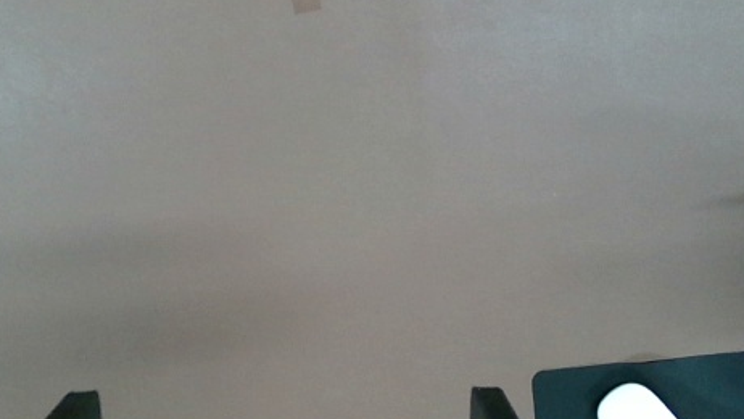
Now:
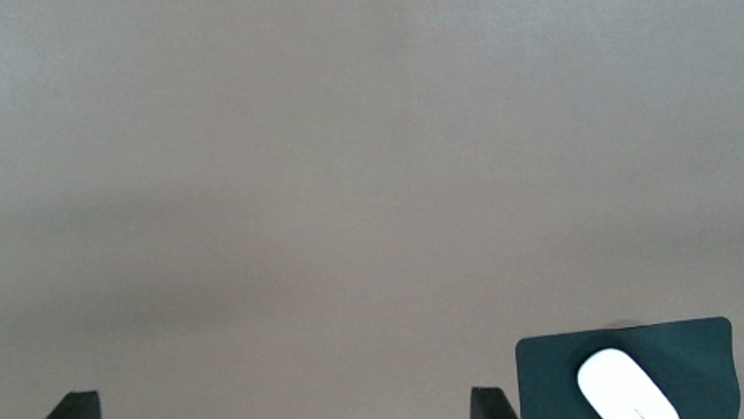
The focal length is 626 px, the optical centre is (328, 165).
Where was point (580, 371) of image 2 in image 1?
[600, 406]
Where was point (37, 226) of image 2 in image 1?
[40, 245]
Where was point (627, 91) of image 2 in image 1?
[647, 115]
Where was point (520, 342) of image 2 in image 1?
[538, 374]
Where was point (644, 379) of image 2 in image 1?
[668, 416]
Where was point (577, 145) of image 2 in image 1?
[596, 170]
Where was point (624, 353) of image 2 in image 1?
[646, 388]
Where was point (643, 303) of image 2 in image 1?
[665, 336]
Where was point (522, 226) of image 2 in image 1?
[539, 253]
